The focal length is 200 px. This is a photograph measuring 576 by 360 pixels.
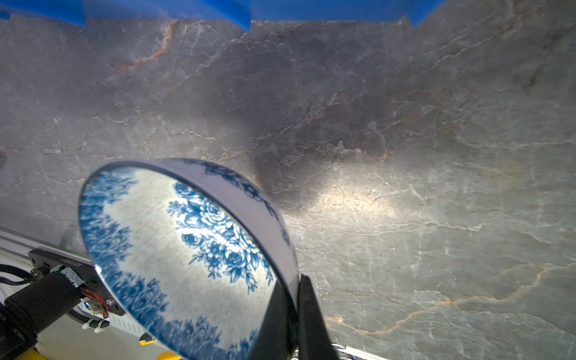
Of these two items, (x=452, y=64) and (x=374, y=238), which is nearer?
(x=452, y=64)

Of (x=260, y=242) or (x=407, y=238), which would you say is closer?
(x=260, y=242)

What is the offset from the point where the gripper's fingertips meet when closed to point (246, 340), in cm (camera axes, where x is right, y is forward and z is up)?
(-2.6, 2.6, -4.3)

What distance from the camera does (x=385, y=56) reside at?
0.13m

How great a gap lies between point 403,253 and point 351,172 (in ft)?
0.25

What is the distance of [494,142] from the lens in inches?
4.96

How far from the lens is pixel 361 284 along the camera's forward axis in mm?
185

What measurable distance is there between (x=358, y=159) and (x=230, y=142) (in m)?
0.11

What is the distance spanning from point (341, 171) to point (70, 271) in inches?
17.03

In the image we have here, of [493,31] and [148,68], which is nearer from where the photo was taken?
[493,31]

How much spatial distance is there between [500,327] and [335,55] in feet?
0.77

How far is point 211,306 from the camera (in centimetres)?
13.5

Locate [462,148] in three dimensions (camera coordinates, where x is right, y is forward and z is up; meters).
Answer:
(0.111, 0.132, 0.015)

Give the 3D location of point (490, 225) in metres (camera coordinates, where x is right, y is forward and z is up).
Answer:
(0.139, 0.141, -0.034)

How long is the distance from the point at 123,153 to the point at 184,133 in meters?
0.09

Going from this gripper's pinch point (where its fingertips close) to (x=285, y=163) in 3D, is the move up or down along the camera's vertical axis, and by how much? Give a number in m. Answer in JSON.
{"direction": "up", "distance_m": 0.058}

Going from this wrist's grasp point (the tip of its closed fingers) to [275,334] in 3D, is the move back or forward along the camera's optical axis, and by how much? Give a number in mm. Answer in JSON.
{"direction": "back", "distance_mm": 32}

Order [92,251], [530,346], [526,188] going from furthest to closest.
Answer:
[530,346] > [526,188] > [92,251]

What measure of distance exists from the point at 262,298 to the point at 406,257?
118 mm

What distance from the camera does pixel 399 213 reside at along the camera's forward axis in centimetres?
15.6

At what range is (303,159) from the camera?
164mm

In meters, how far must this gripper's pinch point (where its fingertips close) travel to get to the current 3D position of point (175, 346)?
0.09

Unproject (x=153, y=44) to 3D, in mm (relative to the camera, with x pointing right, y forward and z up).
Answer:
(-117, 171, 102)

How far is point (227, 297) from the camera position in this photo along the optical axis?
0.14 metres

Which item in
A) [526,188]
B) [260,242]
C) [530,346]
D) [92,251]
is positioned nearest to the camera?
[260,242]

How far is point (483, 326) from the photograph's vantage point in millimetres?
165

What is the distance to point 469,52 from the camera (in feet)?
0.38
